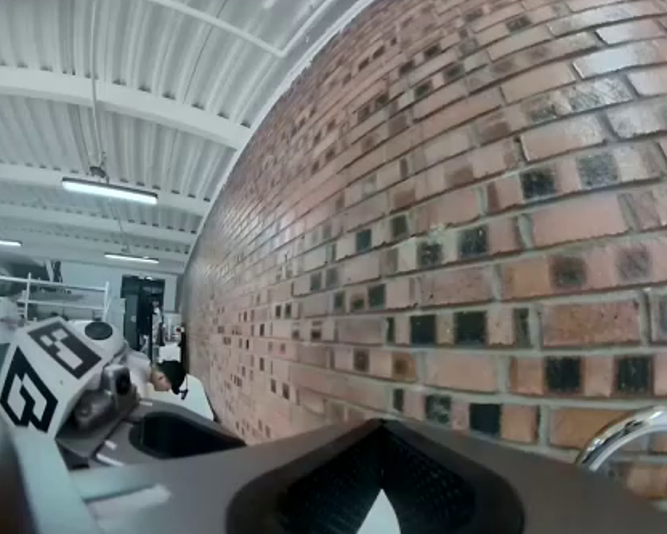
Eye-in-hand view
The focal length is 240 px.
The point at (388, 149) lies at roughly 484 millimetres from the camera.
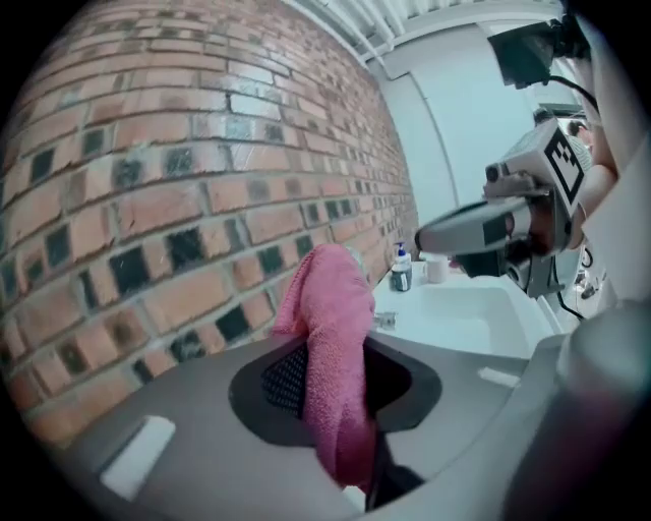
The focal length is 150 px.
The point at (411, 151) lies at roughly 1106 millimetres from the camera.
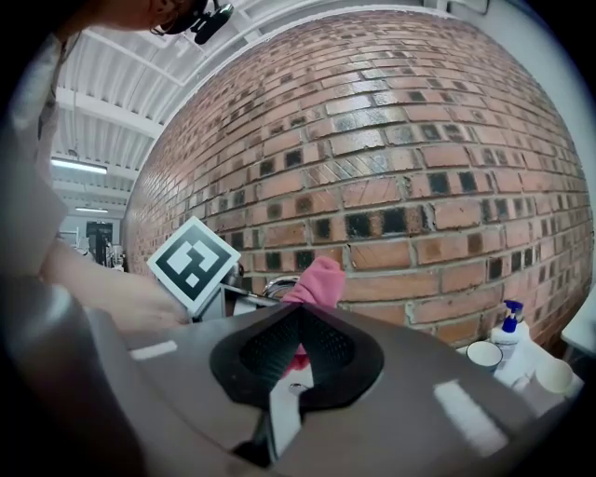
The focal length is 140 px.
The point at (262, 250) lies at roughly 342 millimetres from the camera.
